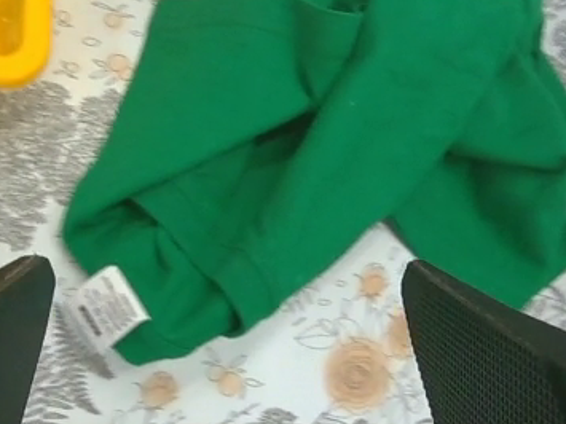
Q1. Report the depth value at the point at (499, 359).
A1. Close to 102 mm.

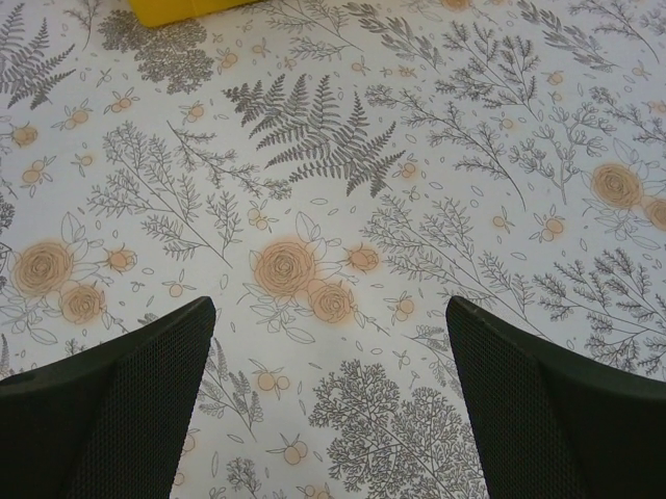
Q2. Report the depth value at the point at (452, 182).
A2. Close to 314 mm.

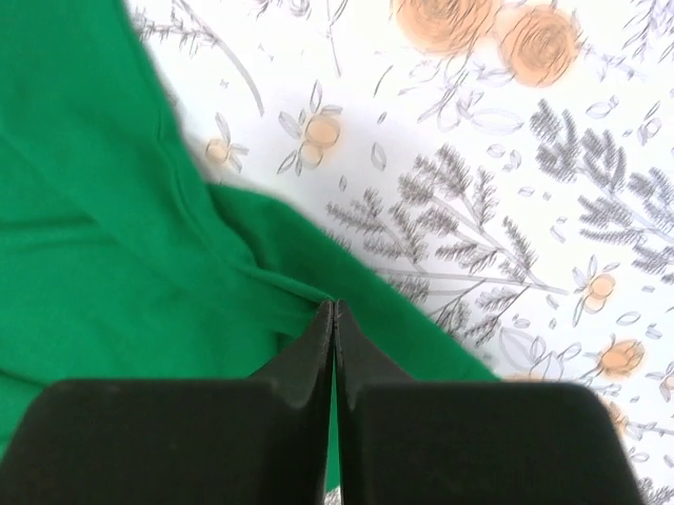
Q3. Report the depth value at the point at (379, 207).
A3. Close to 170 mm.

